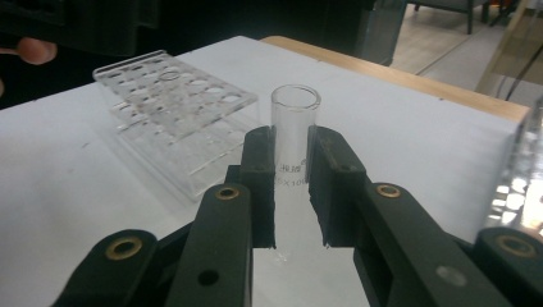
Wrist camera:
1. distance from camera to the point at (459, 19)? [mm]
3154
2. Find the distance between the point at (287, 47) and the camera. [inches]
22.7
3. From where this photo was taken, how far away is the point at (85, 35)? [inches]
3.7
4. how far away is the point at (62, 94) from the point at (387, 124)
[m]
0.439
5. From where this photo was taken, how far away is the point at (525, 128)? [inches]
9.9
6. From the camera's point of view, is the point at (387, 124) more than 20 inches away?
No.
